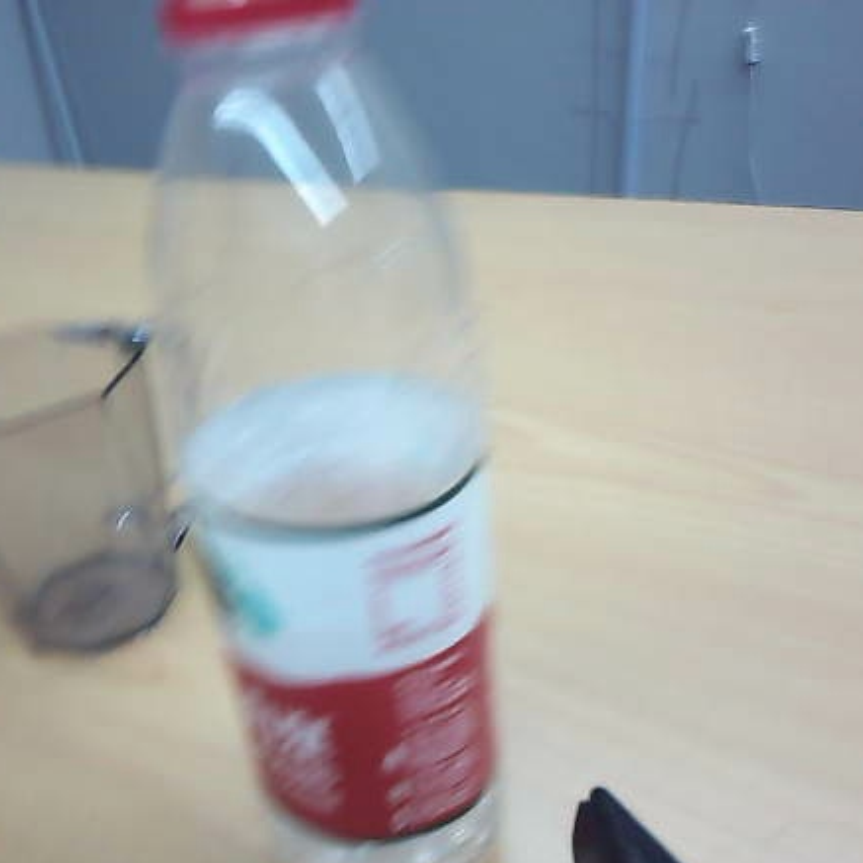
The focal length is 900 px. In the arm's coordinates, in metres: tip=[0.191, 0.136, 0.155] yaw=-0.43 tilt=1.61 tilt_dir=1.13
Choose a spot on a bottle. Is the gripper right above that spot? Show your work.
Bottle: pixel (330, 494)
Spot straight below the gripper: below the image
Offset right in the image ≈ 0.007 m
Offset up in the image ≈ 0.075 m
Image right, in the arm's axes = (cos(yaw), sin(yaw)) = (cos(-0.43), sin(-0.43)) = (0.909, -0.417)
Image up, in the arm's axes = (-sin(yaw), cos(yaw)) = (0.417, 0.909)
Move = offset right × image right + offset up × image up = 0.007 × (0.909, -0.417) + 0.075 × (0.417, 0.909) = (0.038, 0.065) m
Goal = tip + move = (0.191, 0.136) + (0.038, 0.065) = (0.229, 0.201) m
Distance to move = √(0.038² + 0.065²) = 0.075 m
Lined up (within 0.02 m)? 0.075 ≥ 0.02, so no
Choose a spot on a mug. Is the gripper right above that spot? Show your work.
Mug: pixel (56, 482)
Spot straight below the gripper: below the image
Offset right in the image ≈ -0.086 m
Offset up in the image ≈ 0.178 m
Image right, in the arm's axes = (cos(yaw), sin(yaw)) = (cos(-0.43), sin(-0.43)) = (0.909, -0.417)
Image up, in the arm's axes = (-sin(yaw), cos(yaw)) = (0.417, 0.909)
Move = offset right × image right + offset up × image up = -0.086 × (0.909, -0.417) + 0.178 × (0.417, 0.909) = (-0.004, 0.198) m
Goal = tip + move = (0.191, 0.136) + (-0.004, 0.198) = (0.187, 0.334) m
Distance to move = √((-0.004)² + 0.198²) = 0.198 m
Lined up (within 0.02 m)? 0.198 ≥ 0.02, so no
